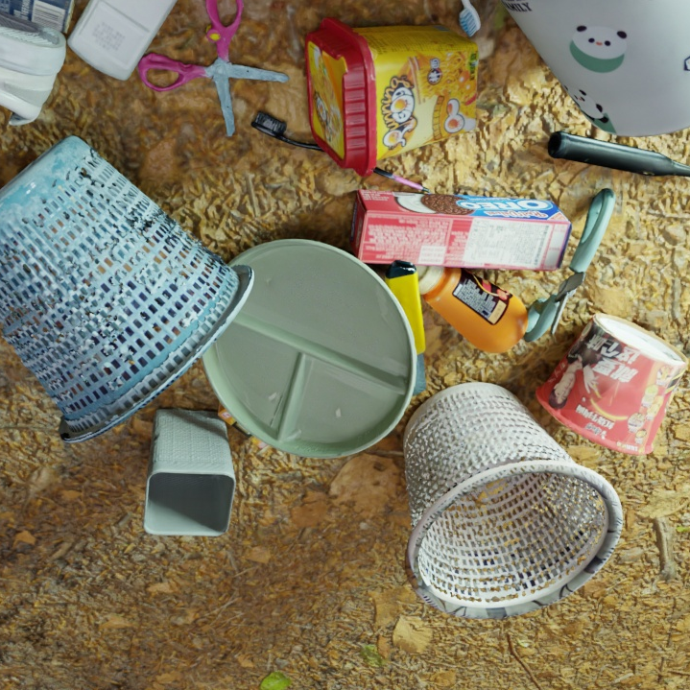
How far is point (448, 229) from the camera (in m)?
0.833
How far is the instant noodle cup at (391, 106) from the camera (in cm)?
74.9
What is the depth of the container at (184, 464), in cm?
95.0
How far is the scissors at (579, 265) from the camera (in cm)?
88.5
